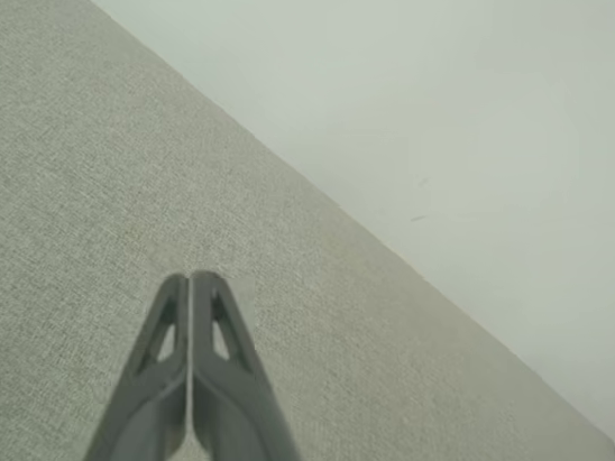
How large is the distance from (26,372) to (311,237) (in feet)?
0.819

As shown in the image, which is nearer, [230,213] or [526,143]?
[230,213]

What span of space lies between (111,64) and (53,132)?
0.399 feet

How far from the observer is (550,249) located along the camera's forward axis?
0.746 m

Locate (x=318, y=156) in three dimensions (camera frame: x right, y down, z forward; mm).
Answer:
(11, -88, 676)

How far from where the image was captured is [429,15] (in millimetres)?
609

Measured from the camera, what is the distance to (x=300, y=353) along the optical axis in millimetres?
285

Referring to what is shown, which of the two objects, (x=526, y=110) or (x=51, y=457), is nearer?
(x=51, y=457)

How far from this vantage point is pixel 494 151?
0.682 meters

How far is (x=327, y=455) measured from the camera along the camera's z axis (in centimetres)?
25.3

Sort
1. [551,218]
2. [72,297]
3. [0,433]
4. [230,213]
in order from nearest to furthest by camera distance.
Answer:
[0,433], [72,297], [230,213], [551,218]

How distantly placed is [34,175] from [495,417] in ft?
1.171

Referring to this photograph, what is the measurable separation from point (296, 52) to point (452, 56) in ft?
0.532

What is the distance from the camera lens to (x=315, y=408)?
0.874 ft

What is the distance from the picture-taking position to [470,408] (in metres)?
0.396

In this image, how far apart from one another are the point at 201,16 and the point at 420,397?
1.484ft

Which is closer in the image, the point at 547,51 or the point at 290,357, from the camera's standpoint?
the point at 290,357

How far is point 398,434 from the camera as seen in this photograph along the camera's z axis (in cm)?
30.4

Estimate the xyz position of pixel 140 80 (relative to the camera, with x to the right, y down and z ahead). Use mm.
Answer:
(-117, -108, 379)

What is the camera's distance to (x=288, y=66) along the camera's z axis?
2.048ft

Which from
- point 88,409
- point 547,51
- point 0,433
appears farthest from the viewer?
point 547,51

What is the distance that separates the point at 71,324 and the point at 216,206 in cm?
14.3

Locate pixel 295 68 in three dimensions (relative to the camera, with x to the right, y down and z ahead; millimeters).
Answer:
(-15, -178, 626)
